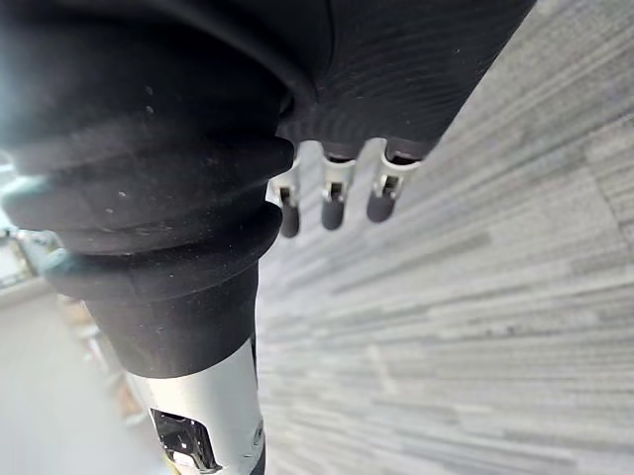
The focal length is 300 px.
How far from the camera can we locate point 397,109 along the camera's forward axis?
0.085 m

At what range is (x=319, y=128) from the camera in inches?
3.71

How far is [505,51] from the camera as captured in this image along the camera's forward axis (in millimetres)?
407

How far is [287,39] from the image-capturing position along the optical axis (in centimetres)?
5.2

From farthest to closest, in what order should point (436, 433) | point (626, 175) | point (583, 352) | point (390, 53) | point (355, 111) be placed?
point (436, 433) → point (583, 352) → point (626, 175) → point (355, 111) → point (390, 53)

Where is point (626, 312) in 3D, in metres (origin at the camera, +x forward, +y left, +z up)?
(0.421, -0.455, -0.090)

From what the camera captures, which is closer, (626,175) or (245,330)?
(245,330)

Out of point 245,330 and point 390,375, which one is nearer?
point 245,330

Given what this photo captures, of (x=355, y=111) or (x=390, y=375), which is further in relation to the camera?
(x=390, y=375)

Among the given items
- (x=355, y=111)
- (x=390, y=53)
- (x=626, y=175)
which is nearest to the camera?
(x=390, y=53)

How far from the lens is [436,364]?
706 millimetres

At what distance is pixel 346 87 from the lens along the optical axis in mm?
74

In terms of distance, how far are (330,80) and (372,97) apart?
0.015m

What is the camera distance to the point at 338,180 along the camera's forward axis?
162mm

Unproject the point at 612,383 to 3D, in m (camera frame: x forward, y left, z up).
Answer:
(0.464, -0.482, -0.214)

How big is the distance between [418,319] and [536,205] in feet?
1.124

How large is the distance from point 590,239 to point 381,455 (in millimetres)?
963

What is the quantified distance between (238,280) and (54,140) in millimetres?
38

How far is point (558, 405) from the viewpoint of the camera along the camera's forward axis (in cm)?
54.0

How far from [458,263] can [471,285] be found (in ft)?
0.156

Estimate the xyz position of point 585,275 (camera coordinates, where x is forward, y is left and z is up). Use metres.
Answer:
(0.440, -0.409, -0.039)

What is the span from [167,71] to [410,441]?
1.087 meters

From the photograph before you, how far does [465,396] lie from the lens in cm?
68.4
